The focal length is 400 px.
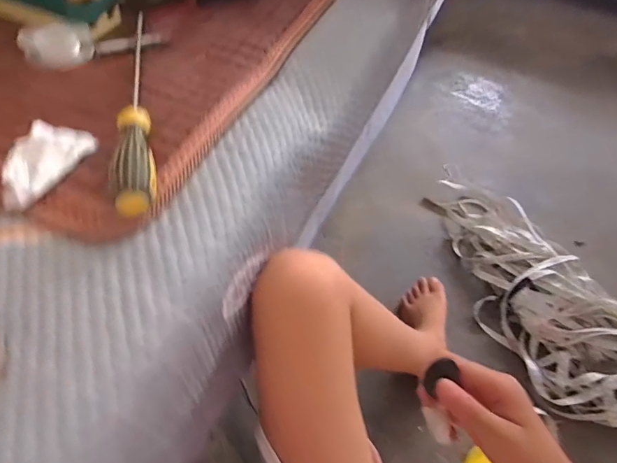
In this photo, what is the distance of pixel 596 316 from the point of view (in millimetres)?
640

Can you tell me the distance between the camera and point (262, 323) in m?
0.37

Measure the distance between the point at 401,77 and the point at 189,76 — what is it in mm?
409

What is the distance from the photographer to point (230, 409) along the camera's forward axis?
0.60m

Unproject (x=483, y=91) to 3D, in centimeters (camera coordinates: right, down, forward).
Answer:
(47.4, -38.0, 111.2)

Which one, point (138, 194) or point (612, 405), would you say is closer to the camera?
point (138, 194)

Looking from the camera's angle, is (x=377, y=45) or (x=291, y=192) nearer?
(x=291, y=192)

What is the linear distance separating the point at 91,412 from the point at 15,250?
0.435 ft

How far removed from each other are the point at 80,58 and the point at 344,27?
0.995 ft

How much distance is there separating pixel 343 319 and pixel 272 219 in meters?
0.12

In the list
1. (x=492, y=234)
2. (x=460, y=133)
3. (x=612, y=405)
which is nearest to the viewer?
(x=612, y=405)

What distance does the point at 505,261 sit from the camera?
723 millimetres

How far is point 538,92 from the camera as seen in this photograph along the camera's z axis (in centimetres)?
109.0

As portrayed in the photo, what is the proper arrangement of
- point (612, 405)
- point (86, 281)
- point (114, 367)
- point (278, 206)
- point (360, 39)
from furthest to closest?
1. point (612, 405)
2. point (360, 39)
3. point (278, 206)
4. point (86, 281)
5. point (114, 367)

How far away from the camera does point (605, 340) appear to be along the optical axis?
2.059 ft

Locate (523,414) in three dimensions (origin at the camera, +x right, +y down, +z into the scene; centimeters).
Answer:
(13.9, 11.9, 26.8)

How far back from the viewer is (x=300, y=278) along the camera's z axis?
359 millimetres

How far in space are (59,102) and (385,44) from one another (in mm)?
397

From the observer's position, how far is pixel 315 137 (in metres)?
0.41

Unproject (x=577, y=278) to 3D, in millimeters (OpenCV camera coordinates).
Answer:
(438, 77, 676)

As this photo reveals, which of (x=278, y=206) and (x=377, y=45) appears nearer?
(x=278, y=206)

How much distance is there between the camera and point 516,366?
662 millimetres

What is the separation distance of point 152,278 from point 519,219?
28.53 inches
